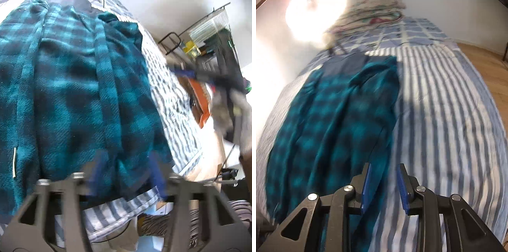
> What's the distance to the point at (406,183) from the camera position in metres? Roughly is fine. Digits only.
0.08
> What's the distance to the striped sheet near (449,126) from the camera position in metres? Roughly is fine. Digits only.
0.20
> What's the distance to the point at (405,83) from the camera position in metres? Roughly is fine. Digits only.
0.29
